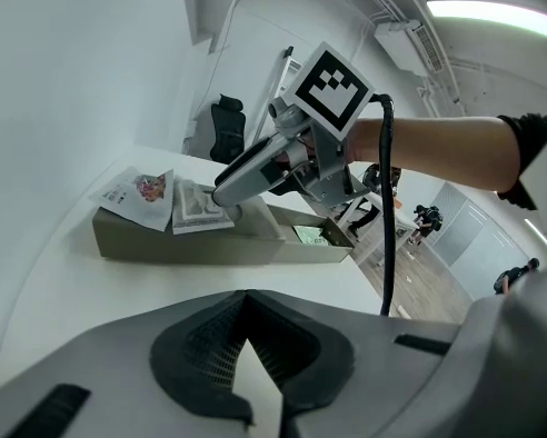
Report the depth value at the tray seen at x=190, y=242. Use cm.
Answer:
about 18.6 centimeters
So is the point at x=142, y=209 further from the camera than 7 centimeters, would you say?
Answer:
yep
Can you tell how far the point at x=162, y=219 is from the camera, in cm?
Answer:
about 16.2 centimeters
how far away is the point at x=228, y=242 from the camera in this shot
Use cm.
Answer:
about 21.0 centimeters
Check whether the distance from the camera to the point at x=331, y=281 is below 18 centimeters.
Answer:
nope
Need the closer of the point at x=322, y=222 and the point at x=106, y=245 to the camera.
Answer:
the point at x=106, y=245
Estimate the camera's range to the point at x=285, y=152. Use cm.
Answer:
about 15.7 centimeters
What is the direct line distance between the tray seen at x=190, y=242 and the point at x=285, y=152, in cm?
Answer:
about 14.9 centimeters
